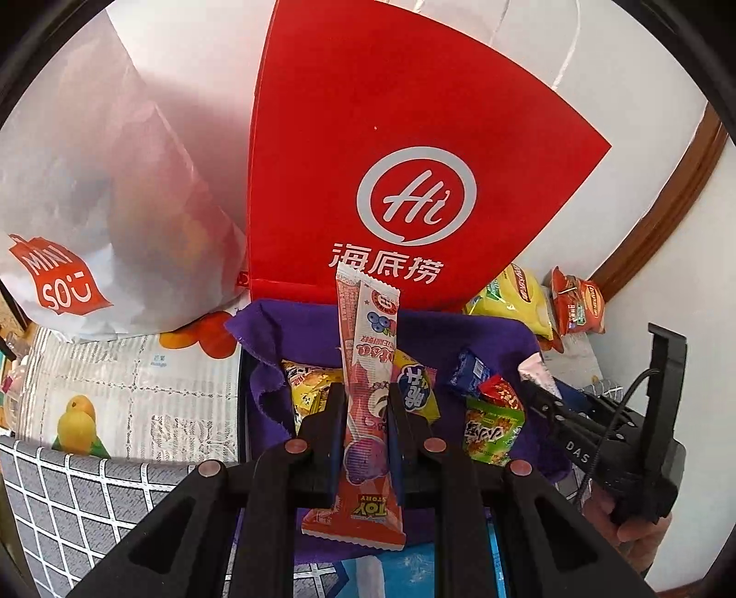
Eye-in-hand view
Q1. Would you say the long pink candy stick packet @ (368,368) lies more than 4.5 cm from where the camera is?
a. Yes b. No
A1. a.

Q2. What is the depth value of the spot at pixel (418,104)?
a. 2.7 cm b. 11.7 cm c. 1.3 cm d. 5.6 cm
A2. b.

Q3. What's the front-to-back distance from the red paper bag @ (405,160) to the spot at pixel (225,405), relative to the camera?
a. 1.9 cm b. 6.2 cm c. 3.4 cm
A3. b.

